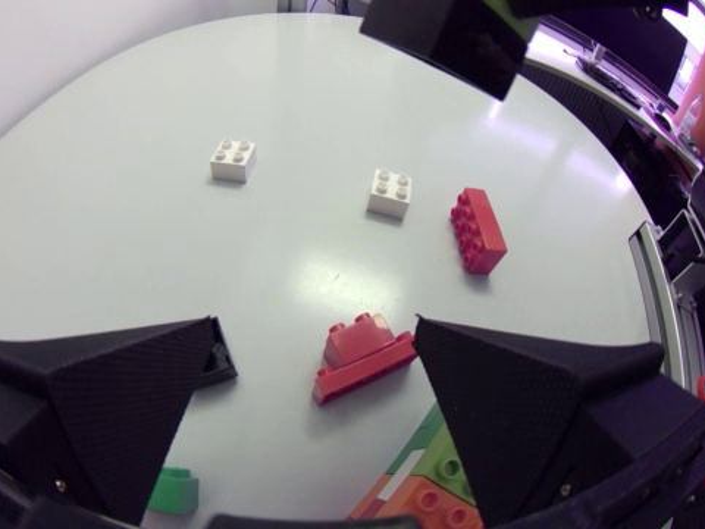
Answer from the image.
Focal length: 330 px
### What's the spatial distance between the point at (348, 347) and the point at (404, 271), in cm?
About 8.9 centimetres

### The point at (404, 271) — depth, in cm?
About 23.7 centimetres

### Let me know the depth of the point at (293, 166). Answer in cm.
About 28.1 centimetres

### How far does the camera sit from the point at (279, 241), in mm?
About 234 millimetres

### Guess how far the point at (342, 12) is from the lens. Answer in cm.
About 102.2 centimetres

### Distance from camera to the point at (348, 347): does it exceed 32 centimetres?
No

